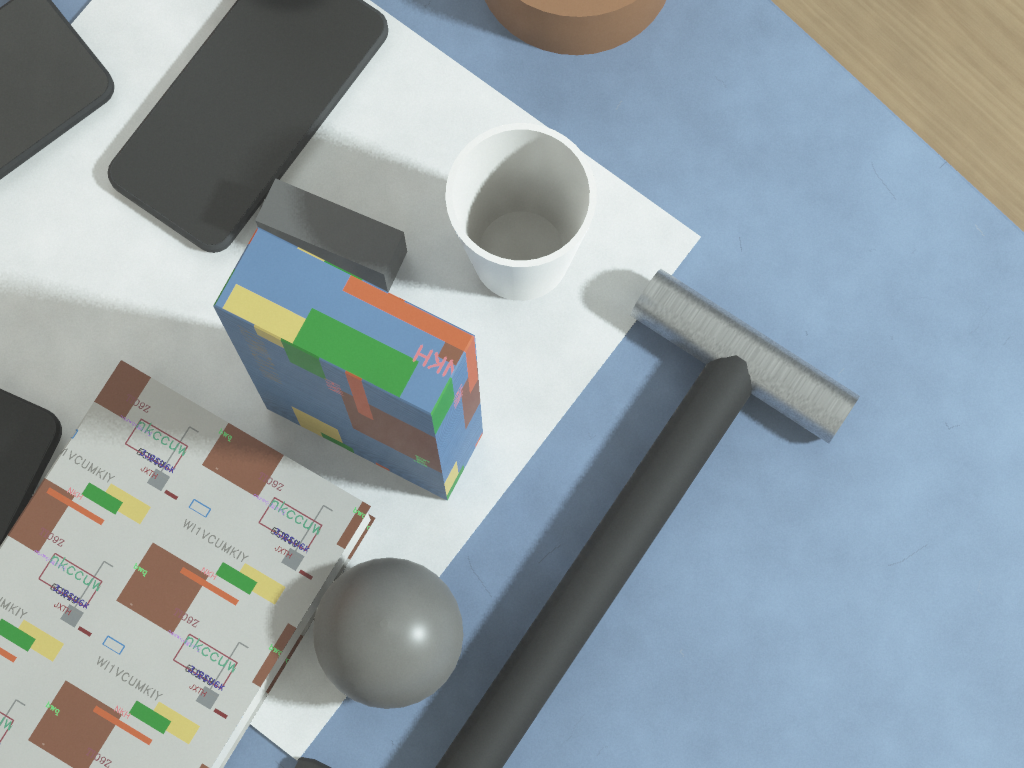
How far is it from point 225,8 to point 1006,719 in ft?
1.656

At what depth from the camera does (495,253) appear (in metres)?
1.036

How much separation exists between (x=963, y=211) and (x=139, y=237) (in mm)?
396

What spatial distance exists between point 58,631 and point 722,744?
303 mm

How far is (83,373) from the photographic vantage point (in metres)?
1.027

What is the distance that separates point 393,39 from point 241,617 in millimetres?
296

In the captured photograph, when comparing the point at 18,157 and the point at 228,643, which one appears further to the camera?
the point at 18,157

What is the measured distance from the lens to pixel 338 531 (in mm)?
976

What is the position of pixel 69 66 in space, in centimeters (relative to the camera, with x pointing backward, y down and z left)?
(-105.4, -15.4, 21.5)

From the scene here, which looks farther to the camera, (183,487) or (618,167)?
(618,167)

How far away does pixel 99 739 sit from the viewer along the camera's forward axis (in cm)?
95.6

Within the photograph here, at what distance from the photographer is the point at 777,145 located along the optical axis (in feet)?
3.457

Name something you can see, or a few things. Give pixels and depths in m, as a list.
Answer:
- hammer (648, 499): 0.986 m
- box (354, 362): 0.836 m

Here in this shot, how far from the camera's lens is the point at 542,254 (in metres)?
1.035

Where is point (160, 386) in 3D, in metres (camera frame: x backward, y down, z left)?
(-0.992, 0.001, 0.161)

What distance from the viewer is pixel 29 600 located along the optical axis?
3.182 feet

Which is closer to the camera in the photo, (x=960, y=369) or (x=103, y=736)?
(x=103, y=736)

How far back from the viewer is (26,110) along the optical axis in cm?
104.9
